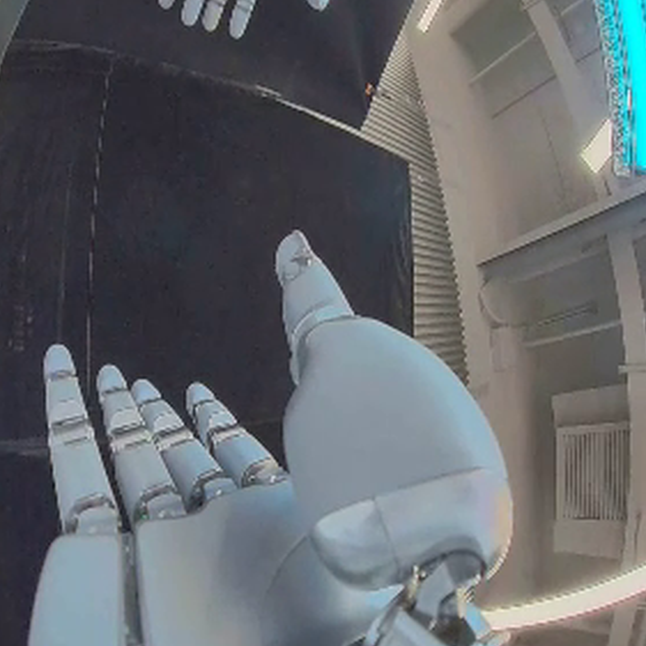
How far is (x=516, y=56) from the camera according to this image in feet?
6.496

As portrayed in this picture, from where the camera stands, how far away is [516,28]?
1868 mm

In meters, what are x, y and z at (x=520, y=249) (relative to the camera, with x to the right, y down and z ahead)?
(1.246, -0.349, 1.714)

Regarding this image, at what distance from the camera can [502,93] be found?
2.174 meters

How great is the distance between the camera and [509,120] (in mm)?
2246

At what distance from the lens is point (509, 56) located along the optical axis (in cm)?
199.7

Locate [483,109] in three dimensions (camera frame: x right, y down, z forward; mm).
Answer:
(1435, -1456, 2257)

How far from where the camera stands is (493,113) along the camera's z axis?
7.623 feet

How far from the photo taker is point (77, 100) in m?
0.501

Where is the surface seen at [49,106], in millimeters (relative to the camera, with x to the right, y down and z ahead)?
(-626, -395, 463)

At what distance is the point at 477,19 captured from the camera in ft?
6.245

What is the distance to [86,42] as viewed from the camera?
492 millimetres
